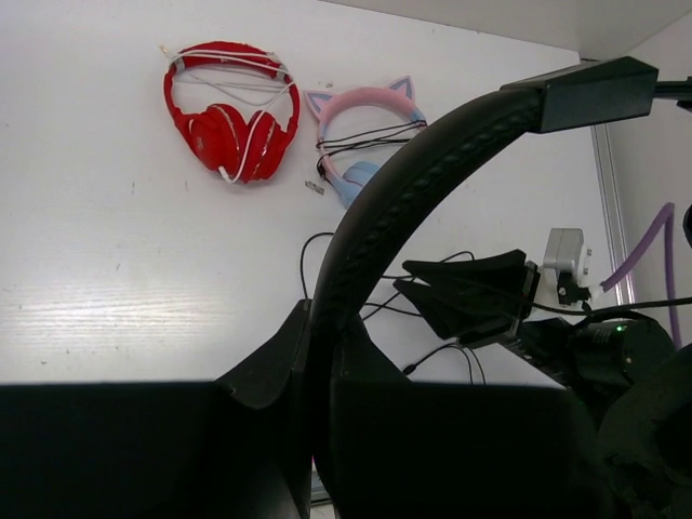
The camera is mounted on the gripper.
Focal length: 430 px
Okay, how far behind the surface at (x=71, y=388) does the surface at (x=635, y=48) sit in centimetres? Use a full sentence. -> The depth of the surface at (x=635, y=48) exceeds that of the surface at (x=71, y=388) by 79.7cm.
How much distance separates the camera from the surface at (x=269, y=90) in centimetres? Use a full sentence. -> The surface at (x=269, y=90) sits 61.4cm from the camera.
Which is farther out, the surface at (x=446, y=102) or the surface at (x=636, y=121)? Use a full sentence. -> As for the surface at (x=446, y=102) and the surface at (x=636, y=121), the farther away is the surface at (x=636, y=121).
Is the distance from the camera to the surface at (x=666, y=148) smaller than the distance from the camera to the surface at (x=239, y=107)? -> no
